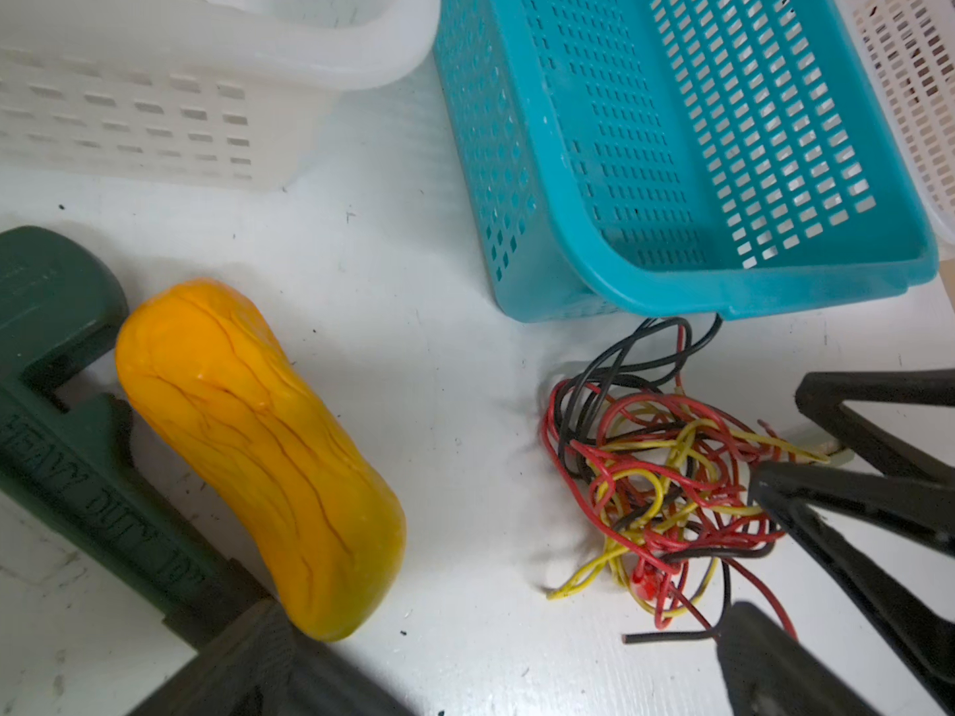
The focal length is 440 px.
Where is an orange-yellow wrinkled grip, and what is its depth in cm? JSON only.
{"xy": [211, 384], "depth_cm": 13.0}
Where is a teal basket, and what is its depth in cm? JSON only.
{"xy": [686, 172], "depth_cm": 33.3}
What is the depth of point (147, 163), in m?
0.157
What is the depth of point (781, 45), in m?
0.287
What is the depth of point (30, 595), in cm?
13.3
